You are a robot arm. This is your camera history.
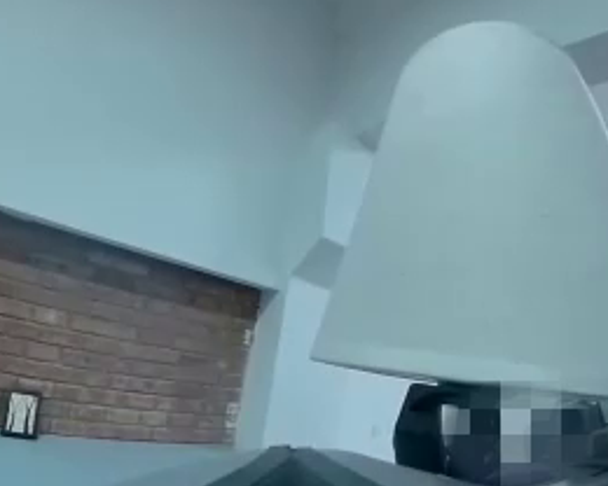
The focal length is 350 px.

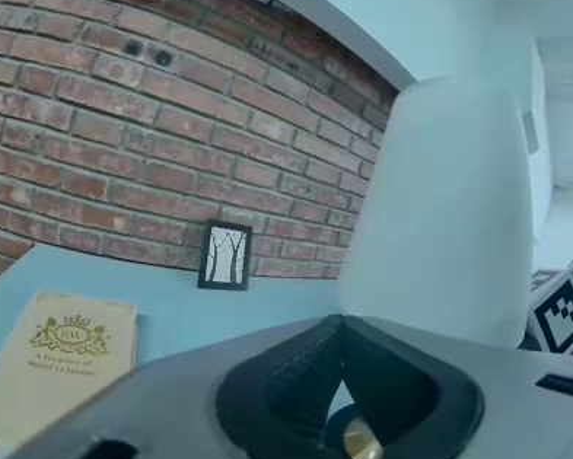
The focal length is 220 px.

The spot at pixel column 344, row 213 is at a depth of 0.677 m.
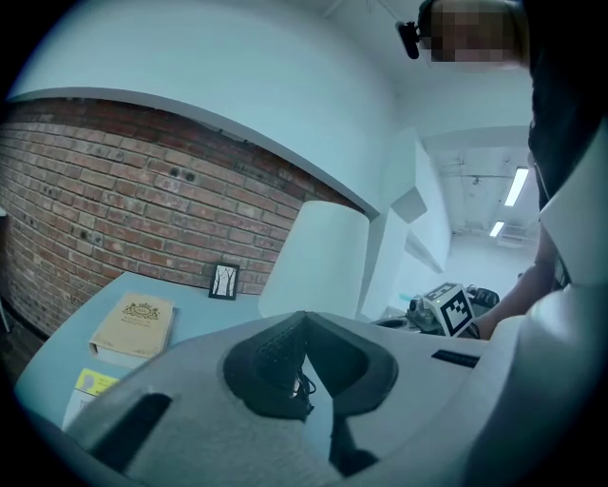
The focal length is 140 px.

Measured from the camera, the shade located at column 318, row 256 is 0.167 m away.
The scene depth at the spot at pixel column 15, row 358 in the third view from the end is 0.878 m.
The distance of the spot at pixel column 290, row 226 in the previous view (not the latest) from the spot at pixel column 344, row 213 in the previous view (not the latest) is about 0.187 m.
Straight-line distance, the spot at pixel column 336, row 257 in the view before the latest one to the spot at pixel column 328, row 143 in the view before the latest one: 0.366 m.
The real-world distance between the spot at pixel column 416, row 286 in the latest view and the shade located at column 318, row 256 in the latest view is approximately 2.797 m.
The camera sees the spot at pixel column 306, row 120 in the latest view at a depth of 0.547 m.
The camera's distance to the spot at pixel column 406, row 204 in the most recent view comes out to 0.893 m.
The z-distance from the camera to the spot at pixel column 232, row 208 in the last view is 0.577 m.
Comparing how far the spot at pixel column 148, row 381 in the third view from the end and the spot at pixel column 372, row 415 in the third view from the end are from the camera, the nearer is the spot at pixel column 148, row 381 in the third view from the end.
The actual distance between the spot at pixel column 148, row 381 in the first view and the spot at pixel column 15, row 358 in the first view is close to 0.465 m.
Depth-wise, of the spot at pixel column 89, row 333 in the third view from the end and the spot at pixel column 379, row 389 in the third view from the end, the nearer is the spot at pixel column 89, row 333 in the third view from the end.
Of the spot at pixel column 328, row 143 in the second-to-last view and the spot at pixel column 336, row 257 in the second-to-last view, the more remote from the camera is the spot at pixel column 336, row 257 in the second-to-last view.
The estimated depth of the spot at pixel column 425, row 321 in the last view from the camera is 0.169 m.
